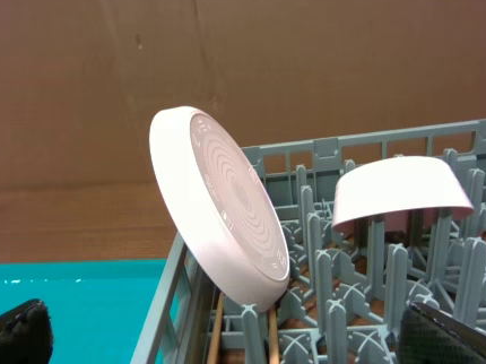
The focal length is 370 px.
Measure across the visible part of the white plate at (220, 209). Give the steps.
Actual size ≈ 16.2 cm
Edges: (171, 110), (269, 306)
Apparent size = √((269 − 171)² + (306 − 110)²) = 219 px
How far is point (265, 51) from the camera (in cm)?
55.2
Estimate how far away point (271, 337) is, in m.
0.287
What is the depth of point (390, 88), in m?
0.543
